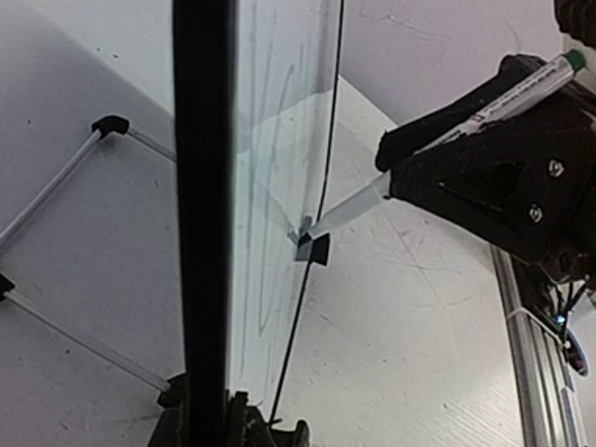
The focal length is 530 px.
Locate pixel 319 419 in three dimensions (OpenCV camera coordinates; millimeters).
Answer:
(14, 109, 284)

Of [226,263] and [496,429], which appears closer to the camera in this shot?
[226,263]

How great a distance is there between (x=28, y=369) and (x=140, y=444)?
0.055 m

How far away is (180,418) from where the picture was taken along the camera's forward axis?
87mm

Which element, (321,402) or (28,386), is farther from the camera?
(321,402)

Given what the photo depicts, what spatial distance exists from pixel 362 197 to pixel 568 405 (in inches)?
17.57

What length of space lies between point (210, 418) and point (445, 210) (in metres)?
0.145

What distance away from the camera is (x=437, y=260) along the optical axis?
1.757ft

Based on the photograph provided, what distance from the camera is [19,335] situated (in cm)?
19.5

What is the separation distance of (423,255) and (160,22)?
1.137ft

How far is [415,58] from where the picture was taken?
748mm

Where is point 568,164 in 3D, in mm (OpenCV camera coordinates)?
(104, -19, 186)

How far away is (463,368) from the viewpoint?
42.7 centimetres

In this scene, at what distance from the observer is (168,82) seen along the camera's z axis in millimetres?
414

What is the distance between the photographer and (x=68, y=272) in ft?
0.764

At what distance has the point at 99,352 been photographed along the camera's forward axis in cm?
21.8

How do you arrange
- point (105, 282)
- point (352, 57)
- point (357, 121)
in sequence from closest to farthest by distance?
point (105, 282)
point (357, 121)
point (352, 57)

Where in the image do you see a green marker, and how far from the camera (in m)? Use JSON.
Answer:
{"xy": [518, 91], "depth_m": 0.190}
